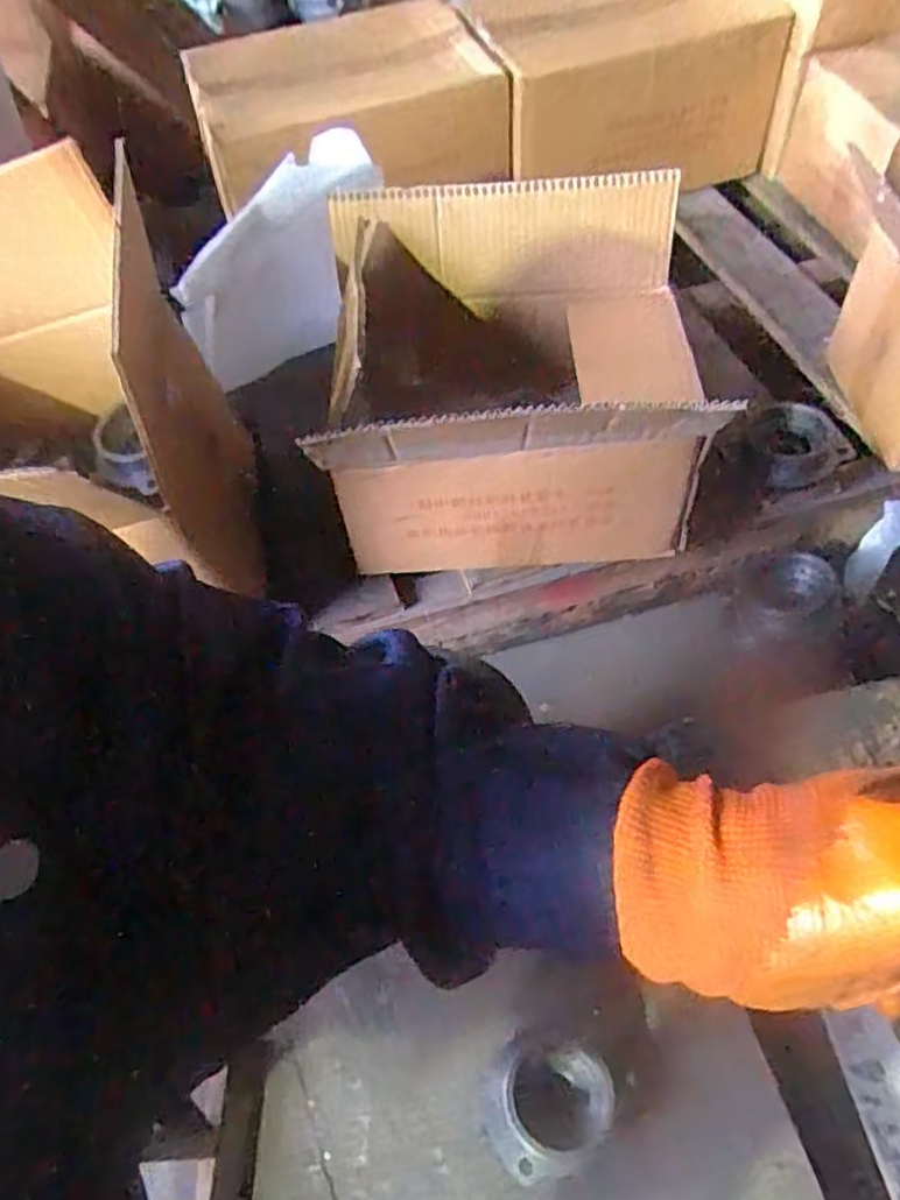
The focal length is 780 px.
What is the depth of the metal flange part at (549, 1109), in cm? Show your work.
Opposite edges: (526, 1033), (526, 1186)
Actual span ≈ 12.3 cm
Span in pixels = 1186 - 1033 = 153 px
Distance from the camera = focal length * actual span / span in pixels = 780 * 12.3 / 153 = 62.7 cm
